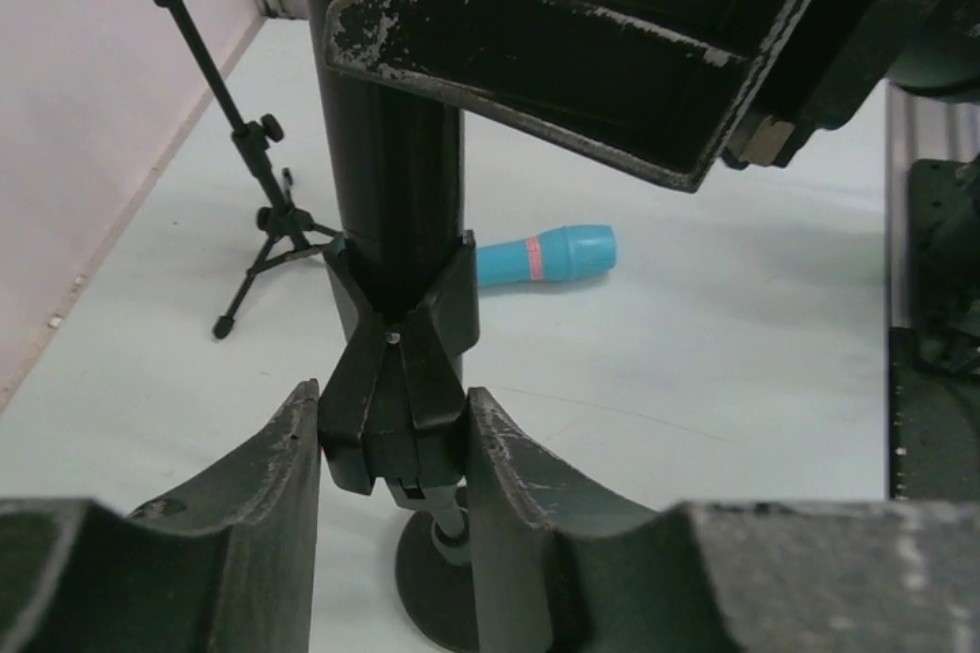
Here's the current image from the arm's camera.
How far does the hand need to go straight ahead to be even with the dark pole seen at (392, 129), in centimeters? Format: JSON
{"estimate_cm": 4.6}
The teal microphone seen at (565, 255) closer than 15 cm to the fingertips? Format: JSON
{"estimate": false}
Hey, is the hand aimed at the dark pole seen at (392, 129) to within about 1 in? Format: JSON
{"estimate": false}
